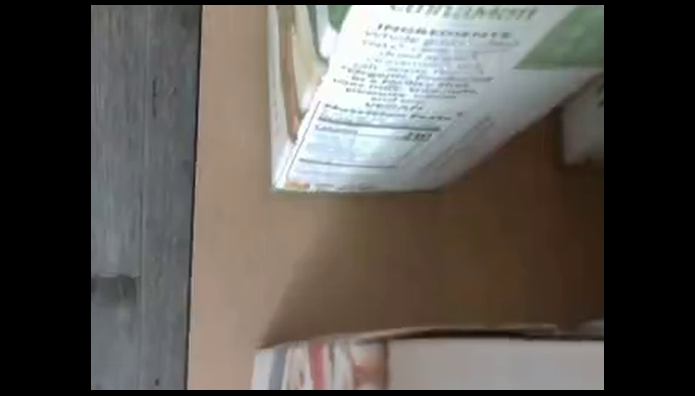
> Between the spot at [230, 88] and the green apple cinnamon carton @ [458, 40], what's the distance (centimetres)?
18 cm.
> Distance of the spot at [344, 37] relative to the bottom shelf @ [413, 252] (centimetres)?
17 cm.
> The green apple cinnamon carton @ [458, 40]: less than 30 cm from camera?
Yes.
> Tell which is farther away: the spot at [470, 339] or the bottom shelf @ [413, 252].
The bottom shelf @ [413, 252].
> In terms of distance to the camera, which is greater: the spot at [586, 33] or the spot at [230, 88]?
The spot at [230, 88].
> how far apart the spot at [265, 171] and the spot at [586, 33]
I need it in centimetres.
19 cm.
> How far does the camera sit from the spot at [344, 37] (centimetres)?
18 cm.
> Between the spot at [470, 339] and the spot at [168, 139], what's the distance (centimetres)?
31 cm.
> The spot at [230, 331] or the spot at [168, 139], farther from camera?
The spot at [168, 139].
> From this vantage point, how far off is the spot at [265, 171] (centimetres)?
34 cm.
